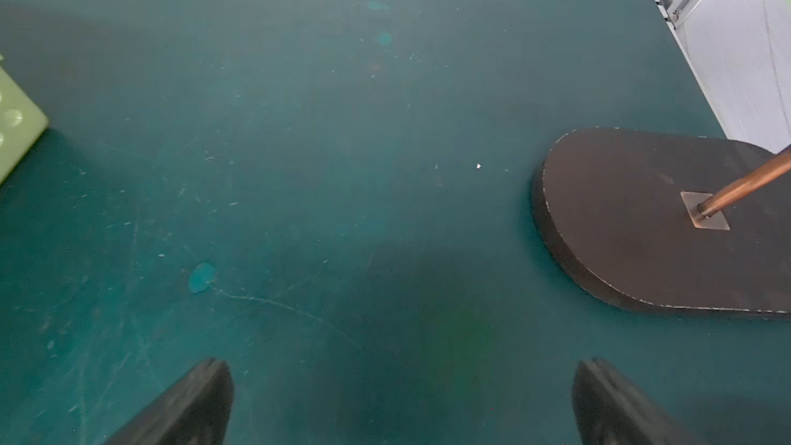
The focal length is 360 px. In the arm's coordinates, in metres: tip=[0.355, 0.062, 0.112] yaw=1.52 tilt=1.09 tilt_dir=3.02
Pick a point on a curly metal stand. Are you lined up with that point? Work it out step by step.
Curly metal stand: pixel (787, 159)
Spot straight below the gripper: (371, 412)
Offset right in the image ~ 0.208 m
Offset up in the image ~ 0.105 m
Image right, in the arm's axes = (cos(yaw), sin(yaw)) = (cos(1.52), sin(1.52)) = (0.051, 0.999)
Image up, in the arm's axes = (-sin(yaw), cos(yaw)) = (-0.999, 0.051)
Move = offset right * image right + offset up * image up = 0.208 * (0.051, 0.999) + 0.105 * (-0.999, 0.051) = (-0.094, 0.213) m
Target = tip + move = (0.355, 0.062) + (-0.094, 0.213) = (0.261, 0.275) m
Length of the move = sqrt((-0.094)**2 + 0.213**2) = 0.233 m
Lined up (within 0.02 m)? 0.233 >= 0.02, so no
